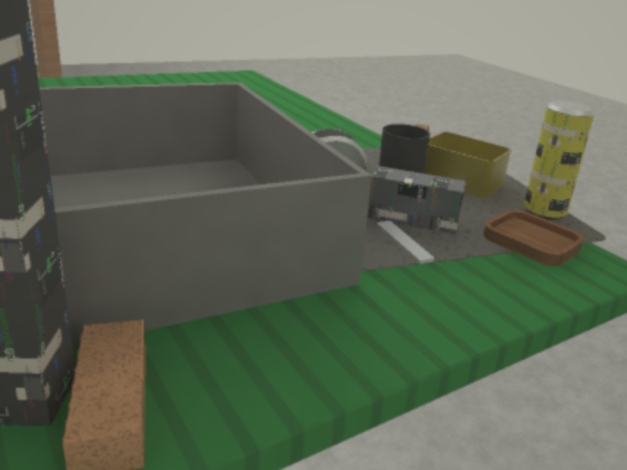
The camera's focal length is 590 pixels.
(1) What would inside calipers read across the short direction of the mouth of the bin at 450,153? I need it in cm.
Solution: Around 7.4 centimeters
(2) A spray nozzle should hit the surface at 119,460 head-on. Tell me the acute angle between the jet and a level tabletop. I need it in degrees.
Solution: Around 0 degrees
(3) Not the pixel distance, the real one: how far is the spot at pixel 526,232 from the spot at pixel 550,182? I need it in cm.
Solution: Around 7.4 centimeters
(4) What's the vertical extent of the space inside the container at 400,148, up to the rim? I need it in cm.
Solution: Around 6.7 centimeters
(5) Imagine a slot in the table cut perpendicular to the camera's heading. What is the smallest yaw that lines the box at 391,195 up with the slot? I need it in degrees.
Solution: Around 16 degrees
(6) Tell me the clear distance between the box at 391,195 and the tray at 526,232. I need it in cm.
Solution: Around 3.0 centimeters
